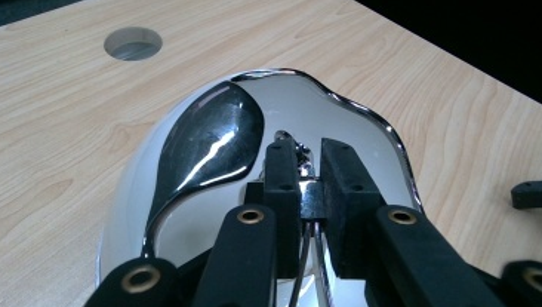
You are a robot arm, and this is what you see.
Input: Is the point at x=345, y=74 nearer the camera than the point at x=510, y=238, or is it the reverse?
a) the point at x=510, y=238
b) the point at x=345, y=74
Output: a
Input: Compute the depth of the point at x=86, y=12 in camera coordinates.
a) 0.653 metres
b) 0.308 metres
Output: b
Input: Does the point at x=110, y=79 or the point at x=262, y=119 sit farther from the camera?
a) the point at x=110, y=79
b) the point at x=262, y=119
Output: a
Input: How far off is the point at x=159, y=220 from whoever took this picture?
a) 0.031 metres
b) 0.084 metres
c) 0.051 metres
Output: b
